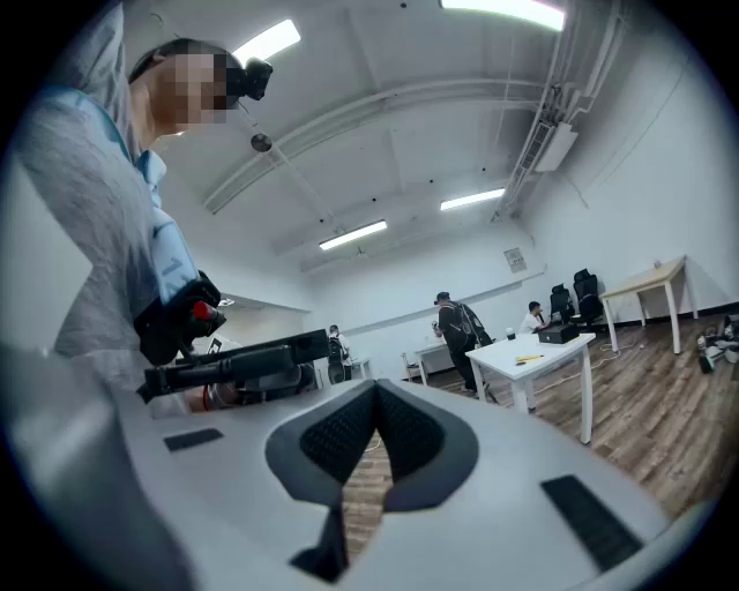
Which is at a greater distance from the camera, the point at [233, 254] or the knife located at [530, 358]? The point at [233, 254].
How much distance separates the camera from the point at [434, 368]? Around 3.53 m.
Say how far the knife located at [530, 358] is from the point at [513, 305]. Around 3.33 m.
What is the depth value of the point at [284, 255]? Around 3.51 m.
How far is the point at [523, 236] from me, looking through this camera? Around 3.42 m.
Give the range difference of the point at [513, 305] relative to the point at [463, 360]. Around 1.09 m.
